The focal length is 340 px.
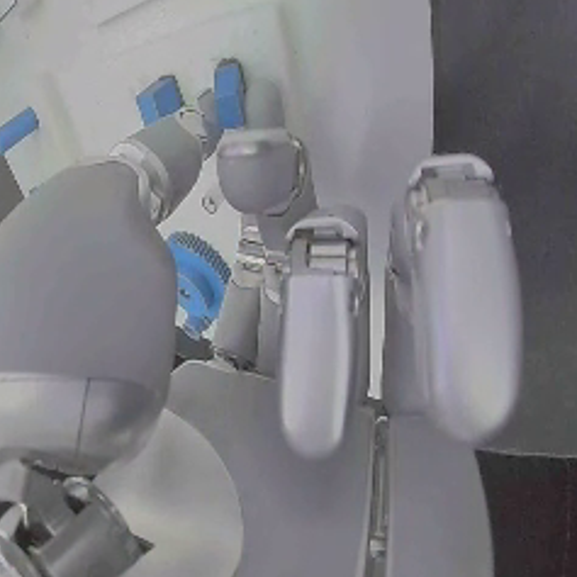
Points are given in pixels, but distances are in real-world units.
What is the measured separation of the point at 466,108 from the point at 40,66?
0.881 feet

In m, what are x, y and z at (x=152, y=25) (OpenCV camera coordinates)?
(-0.062, -0.100, 0.126)

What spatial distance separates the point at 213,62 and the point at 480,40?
4.25 inches

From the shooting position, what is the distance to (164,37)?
4.86 inches

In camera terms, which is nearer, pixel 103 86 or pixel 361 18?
pixel 361 18

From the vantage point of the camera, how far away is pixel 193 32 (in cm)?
11.8

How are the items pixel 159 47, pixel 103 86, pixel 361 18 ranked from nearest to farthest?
pixel 361 18
pixel 159 47
pixel 103 86

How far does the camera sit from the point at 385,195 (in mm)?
143

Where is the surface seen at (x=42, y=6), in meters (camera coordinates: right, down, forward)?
(-0.155, -0.141, 0.136)

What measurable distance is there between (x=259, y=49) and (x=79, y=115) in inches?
5.95

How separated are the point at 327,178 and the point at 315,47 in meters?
0.049

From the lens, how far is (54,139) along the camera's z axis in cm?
19.3

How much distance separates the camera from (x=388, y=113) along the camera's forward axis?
4.77 inches

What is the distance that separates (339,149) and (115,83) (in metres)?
0.128

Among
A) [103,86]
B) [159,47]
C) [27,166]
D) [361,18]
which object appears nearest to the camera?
[361,18]

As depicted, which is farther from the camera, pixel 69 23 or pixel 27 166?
pixel 27 166

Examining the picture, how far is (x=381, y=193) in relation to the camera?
144 millimetres

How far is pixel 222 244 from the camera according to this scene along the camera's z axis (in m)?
0.202

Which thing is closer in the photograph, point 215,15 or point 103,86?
point 215,15

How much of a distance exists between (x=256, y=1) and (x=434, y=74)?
0.072 meters

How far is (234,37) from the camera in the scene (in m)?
0.114

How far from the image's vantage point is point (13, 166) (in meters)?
0.253

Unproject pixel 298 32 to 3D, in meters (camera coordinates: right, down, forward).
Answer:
(0.007, -0.077, 0.111)
